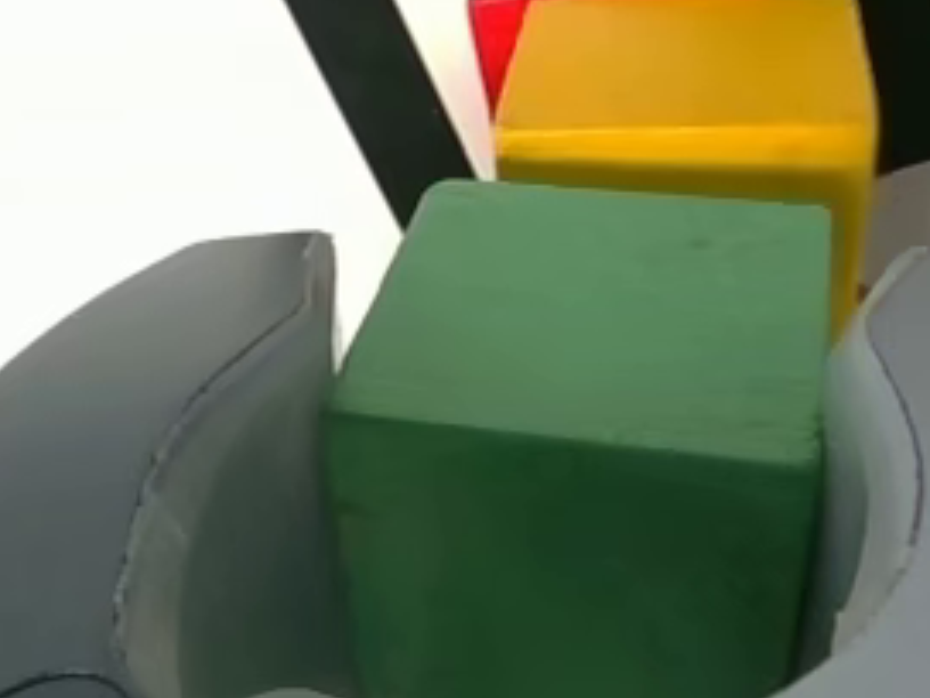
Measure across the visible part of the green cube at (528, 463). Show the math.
True span ≈ 3.7 cm
Edges: (331, 450), (818, 484)
Span in the image = √((818 − 331)² + (484 − 450)²) = 488 px
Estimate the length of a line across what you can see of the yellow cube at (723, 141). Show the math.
True span ≈ 4.0 cm
Edges: (501, 111), (874, 162)
Span in the image = √((874 − 501)² + (162 − 111)²) = 376 px
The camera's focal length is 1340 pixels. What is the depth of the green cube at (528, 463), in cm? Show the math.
Distance from the camera = focal length × true span / span in the image = 1340 × 3.7 / 488 = 10.2 cm
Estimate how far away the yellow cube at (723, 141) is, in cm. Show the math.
Distance from the camera = focal length × true span / span in the image = 1340 × 4.0 / 376 = 14.3 cm
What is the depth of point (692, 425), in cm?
10.0
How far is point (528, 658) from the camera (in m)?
0.113
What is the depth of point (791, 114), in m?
0.140
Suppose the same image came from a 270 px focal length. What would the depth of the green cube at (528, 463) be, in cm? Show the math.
Distance from the camera = focal length × true span / span in the image = 270 × 3.7 / 488 = 2.0 cm
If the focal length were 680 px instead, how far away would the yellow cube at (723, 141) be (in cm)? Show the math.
Distance from the camera = focal length × true span / span in the image = 680 × 4.0 / 376 = 7.2 cm
